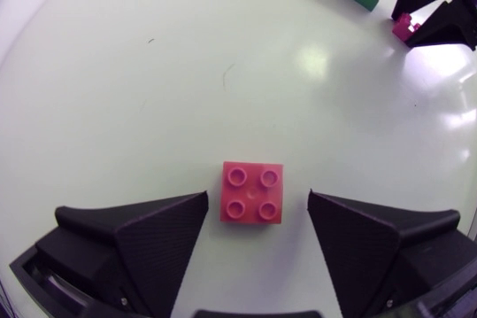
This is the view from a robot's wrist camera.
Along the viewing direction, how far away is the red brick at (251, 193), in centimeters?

9.7 cm

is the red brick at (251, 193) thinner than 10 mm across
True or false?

false

